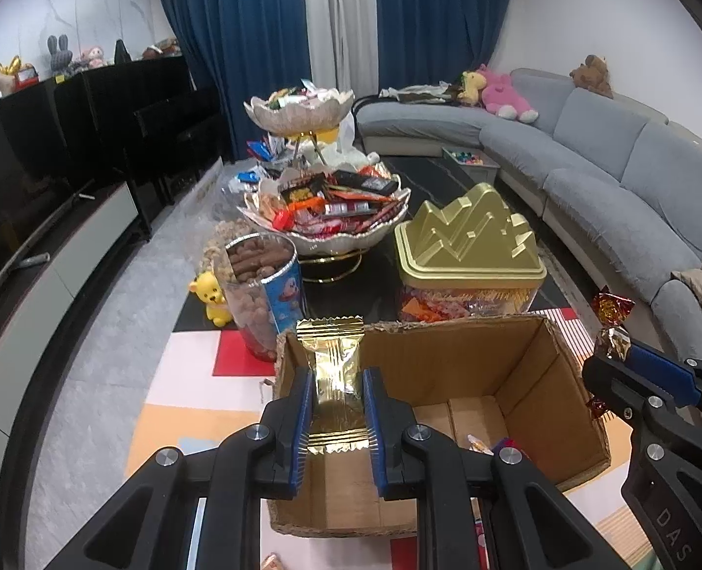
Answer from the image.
Prompt: What's the distance to point (571, 285) from the camera position? Answer in millimetres. Just the number.
Response: 1044

Prompt: What depth would a depth sensor at the camera report for point (165, 187)? Answer in millimetres. Just the number.
Response: 1715

Prompt: Say whether point (242, 400) sits closer to the lens than point (191, 135) does. True or false?
Response: True.

Prompt: At what distance from the camera does point (227, 72) appear? Answer in millimetres. Just the number.
Response: 1835

Prompt: What's the z-distance of point (506, 435) from the camera? Answer in millimetres. Just the number.
Response: 279

Prompt: Tell me the distance between the camera and point (125, 128). Answer in millimetres. Just the number.
Response: 1048

